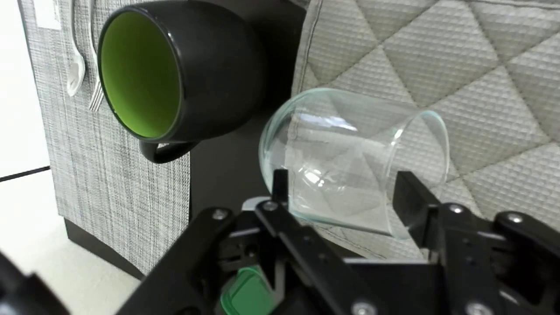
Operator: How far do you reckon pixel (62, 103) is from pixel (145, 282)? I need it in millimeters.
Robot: Roughly 504mm in a straight line.
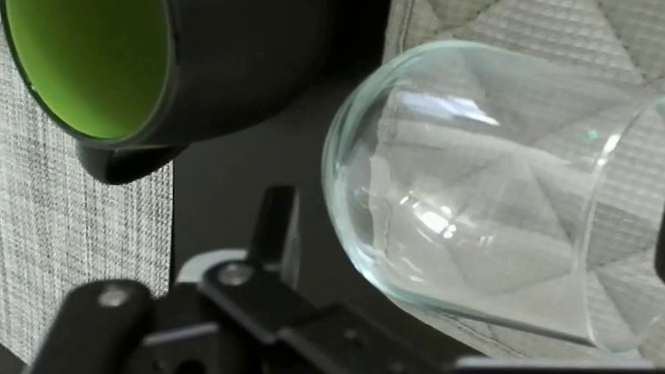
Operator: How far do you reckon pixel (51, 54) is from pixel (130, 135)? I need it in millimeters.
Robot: Roughly 54mm in a straight line.
